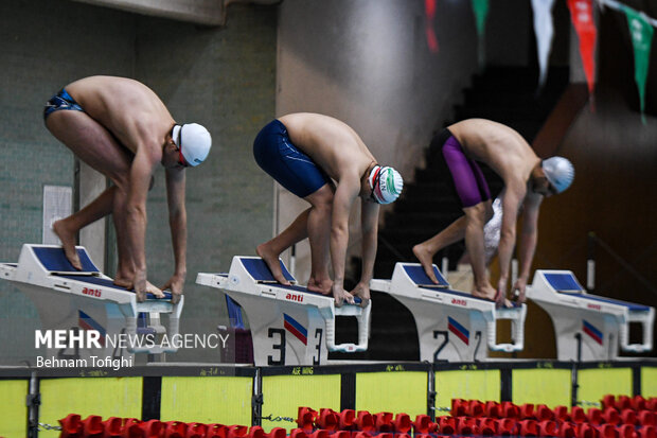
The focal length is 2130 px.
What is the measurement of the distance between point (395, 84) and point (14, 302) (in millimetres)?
7087

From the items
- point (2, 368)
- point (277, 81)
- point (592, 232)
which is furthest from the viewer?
point (592, 232)

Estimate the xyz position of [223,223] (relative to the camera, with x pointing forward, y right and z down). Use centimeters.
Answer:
(1969, -97, 4)

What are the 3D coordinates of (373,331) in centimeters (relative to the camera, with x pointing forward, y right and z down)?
(1953, 41, 103)

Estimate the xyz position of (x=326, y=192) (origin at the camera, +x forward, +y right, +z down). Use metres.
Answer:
(12.55, -0.01, -0.16)

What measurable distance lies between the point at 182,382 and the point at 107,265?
9745 millimetres

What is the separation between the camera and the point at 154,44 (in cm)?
2014

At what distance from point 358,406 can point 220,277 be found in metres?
1.65

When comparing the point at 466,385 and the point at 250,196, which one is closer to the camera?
the point at 466,385

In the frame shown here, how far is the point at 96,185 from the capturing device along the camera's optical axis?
18.5 m

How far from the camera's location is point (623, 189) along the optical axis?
24406 mm

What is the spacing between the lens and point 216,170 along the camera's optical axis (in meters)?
19.7

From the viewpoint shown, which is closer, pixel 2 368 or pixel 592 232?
pixel 2 368

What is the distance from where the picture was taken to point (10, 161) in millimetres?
18000

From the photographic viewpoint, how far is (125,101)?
11195 mm

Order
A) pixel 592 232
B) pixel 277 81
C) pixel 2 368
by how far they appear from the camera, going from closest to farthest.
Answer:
1. pixel 2 368
2. pixel 277 81
3. pixel 592 232

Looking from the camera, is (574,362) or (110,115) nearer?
(110,115)

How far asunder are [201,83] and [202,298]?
1997mm

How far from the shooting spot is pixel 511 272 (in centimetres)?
2070

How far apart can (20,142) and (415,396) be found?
7.03 metres

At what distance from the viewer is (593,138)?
77.6 feet

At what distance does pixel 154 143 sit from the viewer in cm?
1098

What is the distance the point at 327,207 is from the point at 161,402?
10.7ft
